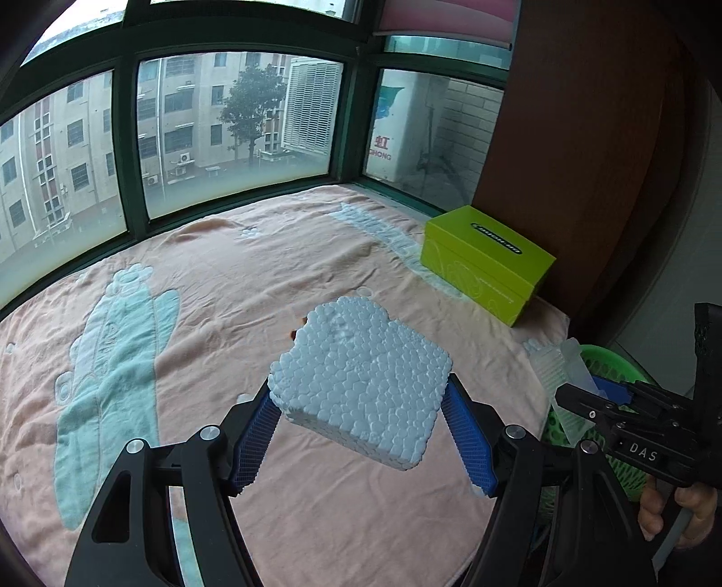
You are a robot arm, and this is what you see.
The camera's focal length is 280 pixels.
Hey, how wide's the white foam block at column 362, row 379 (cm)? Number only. 6.1
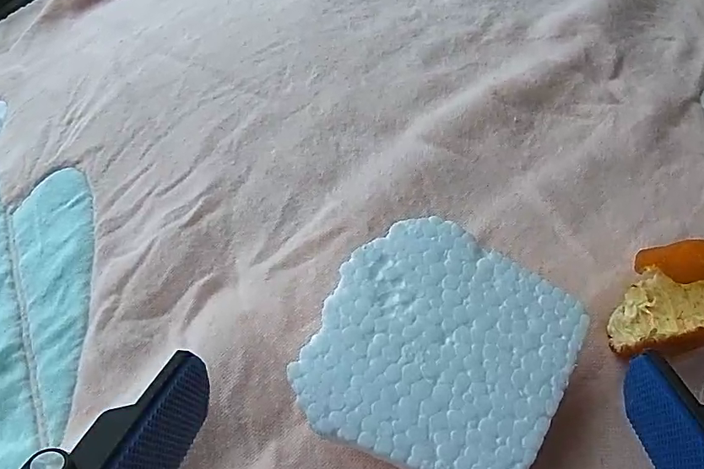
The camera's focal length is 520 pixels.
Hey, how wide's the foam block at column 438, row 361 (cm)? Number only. 6.1
